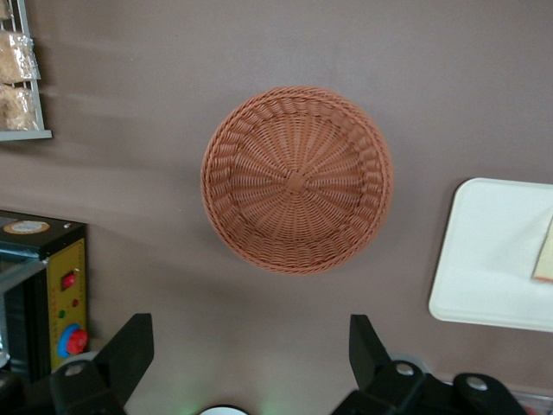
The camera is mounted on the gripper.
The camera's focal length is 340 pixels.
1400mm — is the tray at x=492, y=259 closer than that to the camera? Yes
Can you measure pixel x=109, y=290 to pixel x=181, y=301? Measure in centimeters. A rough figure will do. 14cm
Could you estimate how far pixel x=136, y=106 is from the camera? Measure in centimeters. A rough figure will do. 55cm
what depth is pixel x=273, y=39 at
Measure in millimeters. 508mm
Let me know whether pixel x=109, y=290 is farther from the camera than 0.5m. Yes
